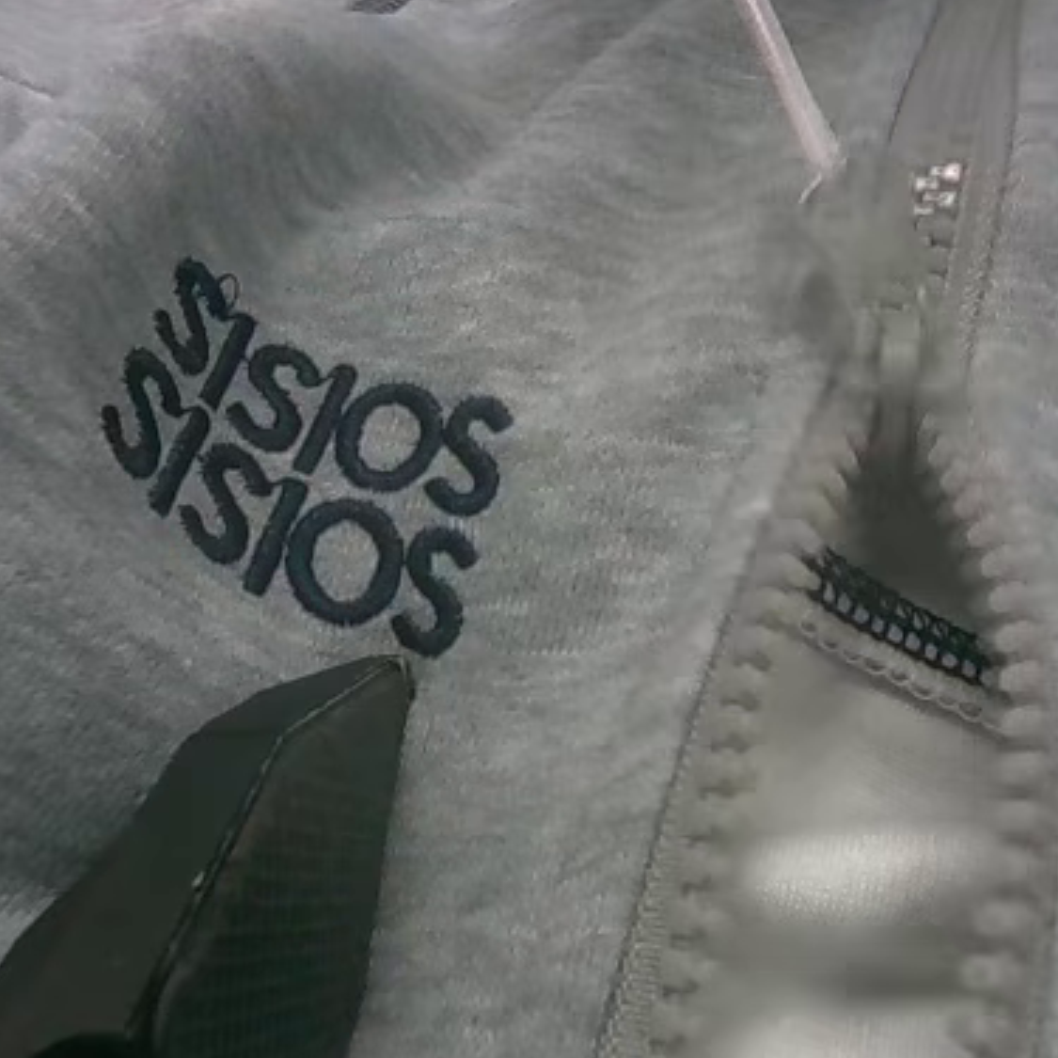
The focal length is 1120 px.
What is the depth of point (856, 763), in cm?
9.2
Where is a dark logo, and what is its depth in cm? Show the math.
Location: (314, 483)
Opposite edges: (116, 376), (477, 544)
Size in pixels = sqrt((477 - 116)**2 + (544 - 376)**2) = 398 px
Actual size ~ 3.5 cm
Distance from the camera = focal length * actual size / size in pixels = 1120 * 3.5 / 398 = 9.8 cm
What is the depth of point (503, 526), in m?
0.106
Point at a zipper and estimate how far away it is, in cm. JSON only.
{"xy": [898, 356], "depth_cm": 10.8}
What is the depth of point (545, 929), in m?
0.086
